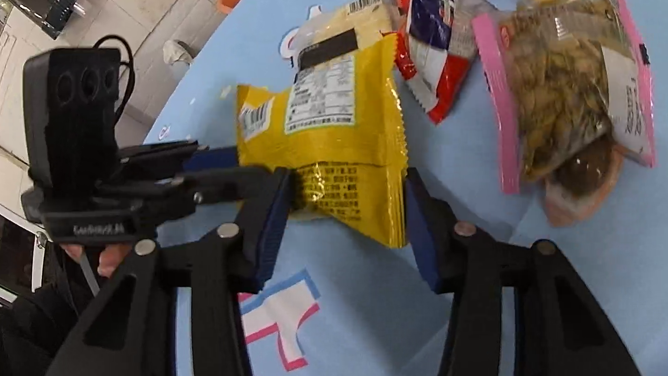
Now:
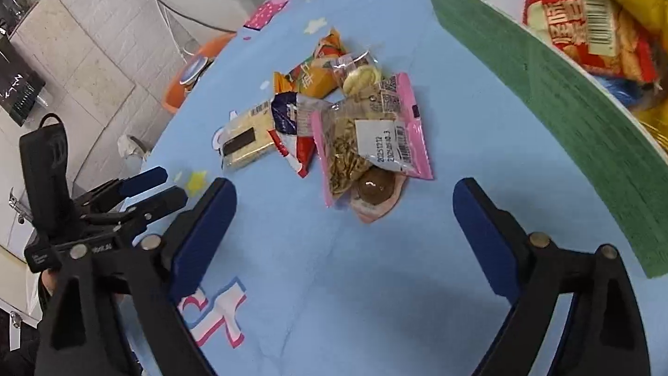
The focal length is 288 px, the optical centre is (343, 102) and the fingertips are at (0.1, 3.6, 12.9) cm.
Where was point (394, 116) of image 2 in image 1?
[631, 55]
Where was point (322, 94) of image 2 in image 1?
out of view
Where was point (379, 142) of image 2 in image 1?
[629, 97]
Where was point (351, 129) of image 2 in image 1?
[589, 61]
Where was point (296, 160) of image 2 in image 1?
[432, 92]
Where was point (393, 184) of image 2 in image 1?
[606, 168]
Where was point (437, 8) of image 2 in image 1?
out of view
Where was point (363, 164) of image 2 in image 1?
[595, 130]
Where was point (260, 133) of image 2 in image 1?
[366, 39]
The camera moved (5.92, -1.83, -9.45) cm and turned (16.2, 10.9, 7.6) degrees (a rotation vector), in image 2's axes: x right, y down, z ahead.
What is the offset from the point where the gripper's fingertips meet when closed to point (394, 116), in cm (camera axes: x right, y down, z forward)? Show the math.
Match in image 1: (631, 55)
Lens distortion: too large to triangulate
Estimated depth ≈ 18.4 cm
Right of the camera = (x − centre x) × depth ÷ focal length = (394 − 343) × 18.4 ÷ 288 = 3.3 cm
Down from the camera = (y − centre y) × depth ÷ focal length = (116 − 102) × 18.4 ÷ 288 = 0.9 cm
Offset = (right, down, depth) − fingertips = (3.3, 0.9, 18.4) − (0.1, 3.6, 12.9) = (3.2, -2.7, 5.5) cm
Would closing now pinch that exact spot? no
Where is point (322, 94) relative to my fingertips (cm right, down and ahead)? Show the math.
Match in image 1: out of view, so can't triangulate
Estimated depth ≈ 26.9 cm
Right of the camera = (x − centre x) × depth ÷ focal length = (322 − 343) × 26.9 ÷ 288 = -2.0 cm
Down from the camera = (y − centre y) × depth ÷ focal length = (94 − 102) × 26.9 ÷ 288 = -0.7 cm
Offset = (right, down, depth) − fingertips = (-2.0, -0.7, 26.9) − (0.1, 3.6, 12.9) = (-2.1, -4.3, 14.0) cm
Would closing now pinch that exact spot? no
